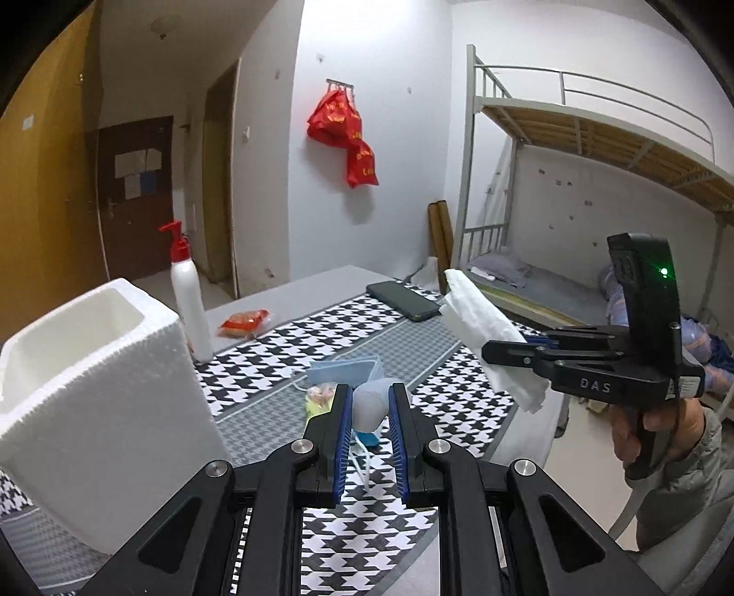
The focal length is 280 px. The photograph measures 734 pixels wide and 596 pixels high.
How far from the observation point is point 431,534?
6.99 inches

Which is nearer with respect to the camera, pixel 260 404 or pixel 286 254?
pixel 260 404

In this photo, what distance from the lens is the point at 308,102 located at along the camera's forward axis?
3.688ft

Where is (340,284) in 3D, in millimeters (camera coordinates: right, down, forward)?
(-67, -81, 644)

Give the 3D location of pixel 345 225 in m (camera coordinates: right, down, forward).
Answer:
(-0.147, -0.573, 1.665)

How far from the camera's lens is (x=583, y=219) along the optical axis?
1.601 metres

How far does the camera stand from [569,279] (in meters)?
1.769

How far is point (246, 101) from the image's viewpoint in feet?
4.344

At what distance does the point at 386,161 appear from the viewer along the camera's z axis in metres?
1.703

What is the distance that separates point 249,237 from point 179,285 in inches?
64.12

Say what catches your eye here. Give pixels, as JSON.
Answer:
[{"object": "foam box", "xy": [91, 367]}]

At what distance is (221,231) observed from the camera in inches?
96.25

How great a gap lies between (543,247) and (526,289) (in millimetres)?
778

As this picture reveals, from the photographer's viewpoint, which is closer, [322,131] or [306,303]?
[306,303]

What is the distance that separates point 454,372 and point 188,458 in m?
0.336

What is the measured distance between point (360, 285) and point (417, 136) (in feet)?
5.967

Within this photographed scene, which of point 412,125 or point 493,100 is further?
point 412,125

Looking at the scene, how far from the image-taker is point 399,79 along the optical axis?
1.449m
